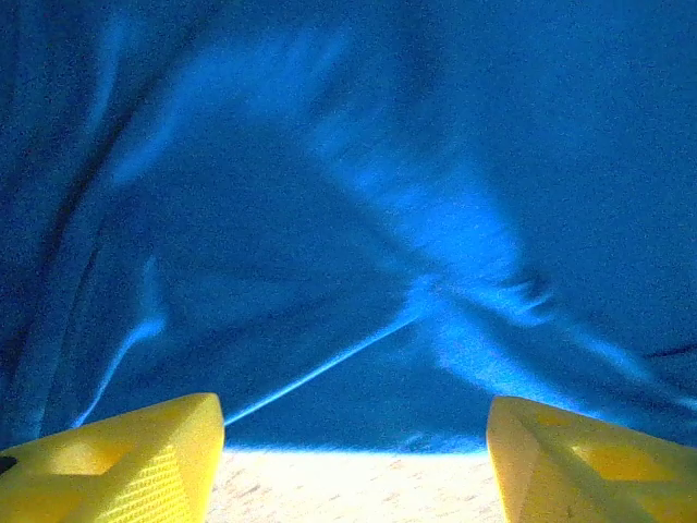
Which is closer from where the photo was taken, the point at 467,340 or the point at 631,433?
the point at 631,433

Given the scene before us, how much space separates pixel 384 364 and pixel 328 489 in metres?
0.07

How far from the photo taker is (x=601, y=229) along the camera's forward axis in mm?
267

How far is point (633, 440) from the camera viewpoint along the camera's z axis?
6.9 cm

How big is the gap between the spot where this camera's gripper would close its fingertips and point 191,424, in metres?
0.03

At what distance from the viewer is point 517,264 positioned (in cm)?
23.6

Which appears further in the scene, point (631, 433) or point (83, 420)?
point (83, 420)

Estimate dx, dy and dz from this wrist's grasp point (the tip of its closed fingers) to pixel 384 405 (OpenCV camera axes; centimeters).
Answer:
(1.7, 3.9, 12.0)

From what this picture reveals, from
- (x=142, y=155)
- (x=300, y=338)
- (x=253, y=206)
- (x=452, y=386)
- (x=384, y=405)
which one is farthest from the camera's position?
(x=452, y=386)

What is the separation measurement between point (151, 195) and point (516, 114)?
17.5cm

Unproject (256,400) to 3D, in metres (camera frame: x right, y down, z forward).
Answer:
(-0.038, 0.058, 0.177)

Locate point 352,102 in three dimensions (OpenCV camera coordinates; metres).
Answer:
(0.002, -0.064, 0.170)

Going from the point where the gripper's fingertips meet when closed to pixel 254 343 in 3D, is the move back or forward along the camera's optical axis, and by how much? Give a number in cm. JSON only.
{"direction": "forward", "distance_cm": 7.8}

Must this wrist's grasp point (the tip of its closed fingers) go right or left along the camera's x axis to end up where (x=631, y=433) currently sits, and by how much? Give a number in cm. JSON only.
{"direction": "right", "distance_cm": 4.7}

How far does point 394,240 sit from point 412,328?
0.05 m

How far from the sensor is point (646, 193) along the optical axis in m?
0.28

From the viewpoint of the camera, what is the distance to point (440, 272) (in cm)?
21.1

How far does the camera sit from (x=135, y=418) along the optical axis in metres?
0.08

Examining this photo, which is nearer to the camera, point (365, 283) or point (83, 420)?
point (83, 420)

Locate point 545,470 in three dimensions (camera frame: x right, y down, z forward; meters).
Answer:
(0.032, 0.034, 0.067)

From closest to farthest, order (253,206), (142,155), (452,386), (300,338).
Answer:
(142,155), (253,206), (300,338), (452,386)

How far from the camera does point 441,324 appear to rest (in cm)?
22.0

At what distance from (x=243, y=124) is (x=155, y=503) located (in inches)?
4.83

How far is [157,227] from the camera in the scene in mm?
144

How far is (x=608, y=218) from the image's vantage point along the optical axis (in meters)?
0.27

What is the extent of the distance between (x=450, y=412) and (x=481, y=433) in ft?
0.11

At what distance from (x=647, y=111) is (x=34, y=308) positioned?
331 mm
